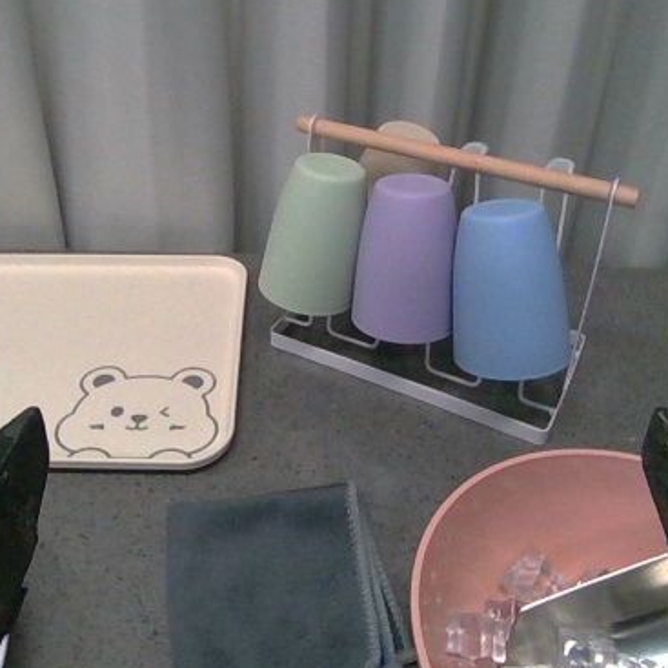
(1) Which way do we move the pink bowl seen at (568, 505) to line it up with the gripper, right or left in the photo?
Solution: left
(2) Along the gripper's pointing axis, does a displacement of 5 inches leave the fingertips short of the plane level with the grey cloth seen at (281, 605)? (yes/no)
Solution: yes
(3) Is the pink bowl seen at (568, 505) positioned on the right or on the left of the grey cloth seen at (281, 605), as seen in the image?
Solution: right
